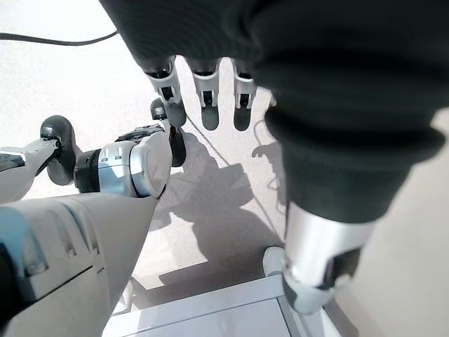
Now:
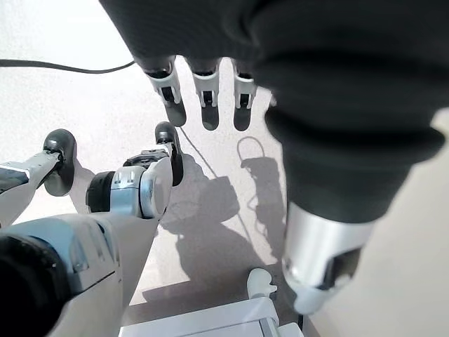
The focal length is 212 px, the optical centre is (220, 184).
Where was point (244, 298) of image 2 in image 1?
[260, 276]
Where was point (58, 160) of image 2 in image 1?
[56, 147]
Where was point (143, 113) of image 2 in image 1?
[137, 89]
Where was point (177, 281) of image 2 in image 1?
[193, 263]
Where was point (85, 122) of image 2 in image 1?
[80, 106]
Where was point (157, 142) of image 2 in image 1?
[153, 119]
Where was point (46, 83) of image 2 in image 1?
[35, 68]
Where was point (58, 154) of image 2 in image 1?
[55, 140]
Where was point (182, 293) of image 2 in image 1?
[198, 274]
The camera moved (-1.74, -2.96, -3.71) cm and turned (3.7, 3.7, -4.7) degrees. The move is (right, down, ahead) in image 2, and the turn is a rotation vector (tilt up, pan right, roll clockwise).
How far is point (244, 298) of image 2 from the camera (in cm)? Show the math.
Match in image 1: (260, 276)
Lens distortion: small
Corrected for the turn = (260, 276) rotated by (-3.7, -3.7, 4.7) degrees = (239, 294)
Shift in x = 239 − 244 = -5 px, too small to triangulate
Depth ≈ 77.7 cm
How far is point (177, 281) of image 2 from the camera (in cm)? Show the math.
Match in image 1: (193, 263)
Lens distortion: small
Corrected for the turn = (193, 263) rotated by (-3.7, -3.7, 4.7) degrees = (171, 277)
Shift in x = 171 − 177 = -6 px, too small to triangulate
Depth ≈ 74.1 cm
